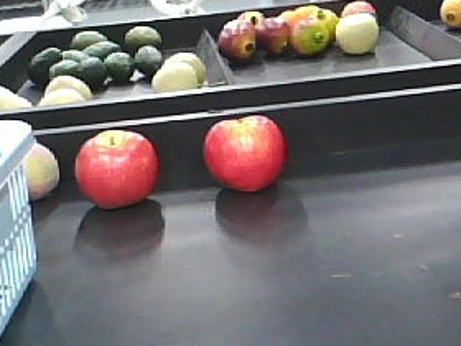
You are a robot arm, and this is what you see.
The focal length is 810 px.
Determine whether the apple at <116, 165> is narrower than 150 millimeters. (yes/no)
Yes

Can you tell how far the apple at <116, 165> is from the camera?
940 millimeters

